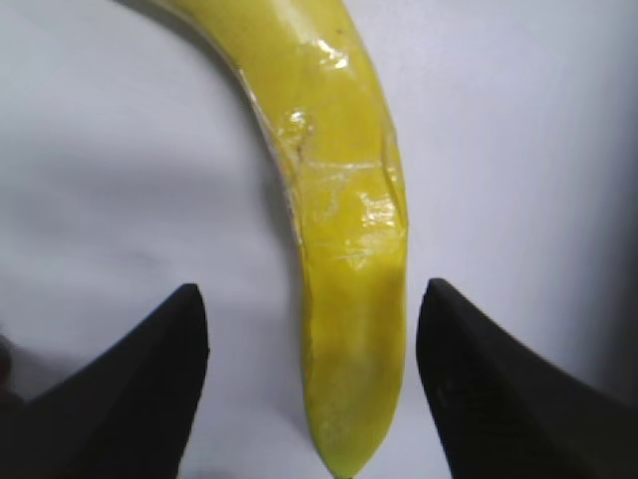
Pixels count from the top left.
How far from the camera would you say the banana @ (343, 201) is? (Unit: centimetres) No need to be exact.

12 centimetres.

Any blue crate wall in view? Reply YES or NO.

NO.

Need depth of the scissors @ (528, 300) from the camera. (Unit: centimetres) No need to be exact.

Scissors not visible.

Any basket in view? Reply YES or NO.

NO.

